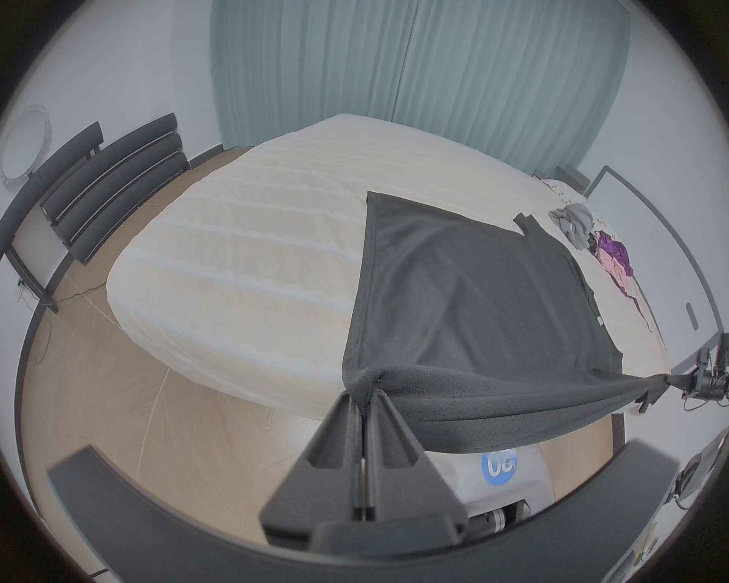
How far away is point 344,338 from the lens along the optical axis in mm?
197

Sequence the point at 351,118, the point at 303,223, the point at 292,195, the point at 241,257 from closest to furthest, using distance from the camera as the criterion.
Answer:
the point at 241,257
the point at 303,223
the point at 292,195
the point at 351,118

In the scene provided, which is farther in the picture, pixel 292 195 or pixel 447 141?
pixel 447 141

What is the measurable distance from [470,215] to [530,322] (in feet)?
0.85

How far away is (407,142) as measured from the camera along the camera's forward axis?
2.293 ft

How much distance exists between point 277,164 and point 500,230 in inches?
21.21

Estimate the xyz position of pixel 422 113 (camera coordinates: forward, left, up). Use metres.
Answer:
(1.101, -0.429, 1.309)

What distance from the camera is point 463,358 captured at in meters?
0.20

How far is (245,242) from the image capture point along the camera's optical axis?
0.801 ft

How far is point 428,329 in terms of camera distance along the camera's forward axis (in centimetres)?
21.1

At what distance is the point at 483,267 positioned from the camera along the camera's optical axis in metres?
0.29

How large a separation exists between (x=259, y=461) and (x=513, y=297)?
0.70 metres

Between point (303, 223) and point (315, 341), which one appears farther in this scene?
point (303, 223)

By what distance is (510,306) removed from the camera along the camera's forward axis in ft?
0.82

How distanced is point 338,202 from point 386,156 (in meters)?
0.34

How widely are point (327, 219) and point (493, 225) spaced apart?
354 millimetres

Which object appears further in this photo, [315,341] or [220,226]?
[220,226]

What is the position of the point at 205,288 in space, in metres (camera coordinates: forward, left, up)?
(0.198, 0.191, 0.004)

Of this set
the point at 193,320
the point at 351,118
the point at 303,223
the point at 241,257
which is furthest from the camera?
the point at 351,118

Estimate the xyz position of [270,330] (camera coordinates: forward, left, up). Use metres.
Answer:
(0.189, 0.096, -0.040)

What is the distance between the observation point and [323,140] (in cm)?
55.4

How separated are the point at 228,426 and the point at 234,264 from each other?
1.685 feet

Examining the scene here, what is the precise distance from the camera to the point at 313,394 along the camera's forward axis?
186mm
